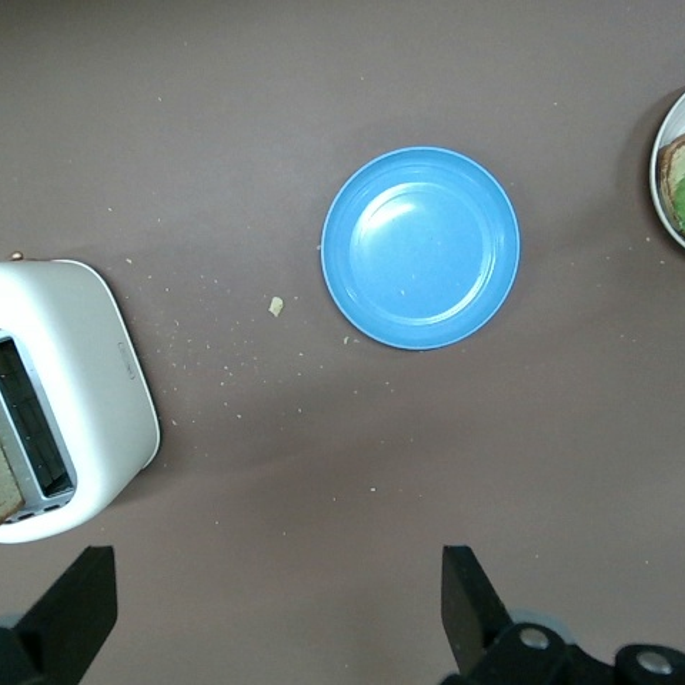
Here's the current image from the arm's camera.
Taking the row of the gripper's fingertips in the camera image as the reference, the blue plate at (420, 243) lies above it.
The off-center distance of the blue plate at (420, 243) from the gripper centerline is 116 mm right.
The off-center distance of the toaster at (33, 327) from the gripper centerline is 203 mm left.
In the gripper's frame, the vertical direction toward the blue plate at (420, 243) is up.
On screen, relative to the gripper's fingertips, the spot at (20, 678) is lower.
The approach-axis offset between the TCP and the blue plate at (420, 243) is 411 mm.
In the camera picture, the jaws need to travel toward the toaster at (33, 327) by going up.
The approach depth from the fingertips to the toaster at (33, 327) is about 257 mm.
